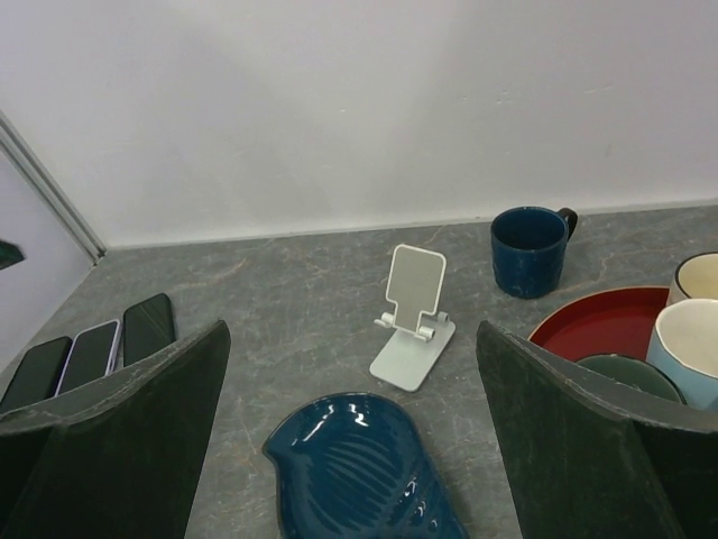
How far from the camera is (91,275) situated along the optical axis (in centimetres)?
84.1

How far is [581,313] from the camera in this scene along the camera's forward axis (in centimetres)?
50.7

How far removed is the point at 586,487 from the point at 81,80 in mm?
848

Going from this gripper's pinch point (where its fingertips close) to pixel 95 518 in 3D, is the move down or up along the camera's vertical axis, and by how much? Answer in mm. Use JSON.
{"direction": "down", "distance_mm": 22}

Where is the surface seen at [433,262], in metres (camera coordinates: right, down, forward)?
(0.082, -0.009, 0.471)

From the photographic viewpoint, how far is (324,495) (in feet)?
1.370

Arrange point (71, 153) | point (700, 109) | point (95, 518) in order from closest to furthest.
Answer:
point (95, 518) → point (700, 109) → point (71, 153)

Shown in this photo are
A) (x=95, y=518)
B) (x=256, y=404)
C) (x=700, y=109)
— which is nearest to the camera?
(x=95, y=518)

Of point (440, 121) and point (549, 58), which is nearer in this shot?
point (549, 58)

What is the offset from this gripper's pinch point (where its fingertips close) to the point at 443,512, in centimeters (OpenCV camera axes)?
(7.5, 18.2, 21.7)

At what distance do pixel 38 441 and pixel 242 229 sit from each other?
0.799 metres

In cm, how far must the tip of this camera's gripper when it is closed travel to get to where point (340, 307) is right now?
47.5

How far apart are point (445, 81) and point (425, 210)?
211 mm

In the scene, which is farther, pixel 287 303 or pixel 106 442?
pixel 287 303

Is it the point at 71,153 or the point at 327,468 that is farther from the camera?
the point at 71,153

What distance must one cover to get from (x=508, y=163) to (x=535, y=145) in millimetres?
45

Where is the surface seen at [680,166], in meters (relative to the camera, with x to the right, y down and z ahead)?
(0.460, -0.148, 0.617)

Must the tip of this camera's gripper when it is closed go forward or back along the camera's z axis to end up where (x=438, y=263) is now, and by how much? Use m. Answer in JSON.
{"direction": "forward", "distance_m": 0.319}

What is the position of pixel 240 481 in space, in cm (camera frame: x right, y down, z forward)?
(-12.3, 22.2, 46.0)

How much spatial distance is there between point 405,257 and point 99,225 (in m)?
0.717

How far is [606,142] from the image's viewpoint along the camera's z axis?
613 mm

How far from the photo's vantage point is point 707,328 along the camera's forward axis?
0.345 m

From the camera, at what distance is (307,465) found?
1.445ft

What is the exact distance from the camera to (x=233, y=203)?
2.625ft

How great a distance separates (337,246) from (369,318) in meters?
0.180

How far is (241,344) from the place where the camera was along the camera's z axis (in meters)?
0.611

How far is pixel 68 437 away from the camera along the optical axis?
0.067 meters
